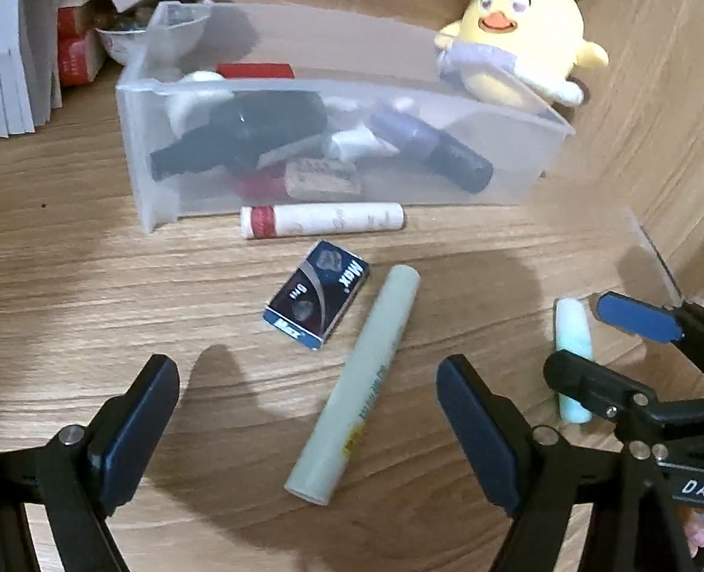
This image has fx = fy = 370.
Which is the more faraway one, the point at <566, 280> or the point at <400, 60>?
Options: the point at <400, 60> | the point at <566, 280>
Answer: the point at <400, 60>
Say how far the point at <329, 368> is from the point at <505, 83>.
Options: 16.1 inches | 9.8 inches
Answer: 9.8 inches
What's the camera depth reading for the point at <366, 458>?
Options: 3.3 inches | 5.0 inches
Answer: 5.0 inches
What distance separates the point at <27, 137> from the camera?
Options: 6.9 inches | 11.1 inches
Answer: 6.9 inches
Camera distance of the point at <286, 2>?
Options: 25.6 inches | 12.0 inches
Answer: 12.0 inches
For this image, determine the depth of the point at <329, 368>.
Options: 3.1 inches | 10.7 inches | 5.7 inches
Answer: 5.7 inches
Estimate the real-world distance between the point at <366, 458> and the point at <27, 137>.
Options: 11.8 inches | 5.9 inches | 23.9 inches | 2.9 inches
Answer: 11.8 inches
